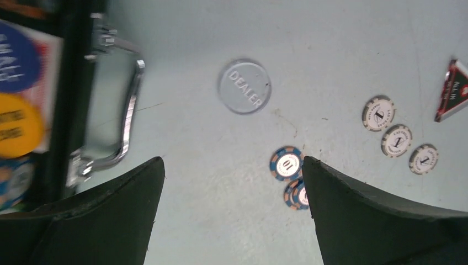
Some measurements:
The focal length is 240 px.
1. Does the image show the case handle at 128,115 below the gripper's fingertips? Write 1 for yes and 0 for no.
0.
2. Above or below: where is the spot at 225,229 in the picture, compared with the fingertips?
Below.
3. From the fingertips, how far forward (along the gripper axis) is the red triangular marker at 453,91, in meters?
Around 0.131 meters.
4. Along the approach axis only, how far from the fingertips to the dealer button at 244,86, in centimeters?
Around 9.9 centimeters.
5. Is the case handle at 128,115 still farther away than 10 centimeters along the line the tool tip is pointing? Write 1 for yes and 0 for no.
0
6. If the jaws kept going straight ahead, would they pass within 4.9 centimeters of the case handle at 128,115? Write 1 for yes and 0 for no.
0
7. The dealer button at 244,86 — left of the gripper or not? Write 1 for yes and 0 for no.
0
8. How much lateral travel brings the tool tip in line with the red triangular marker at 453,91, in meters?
Right 0.259 meters.
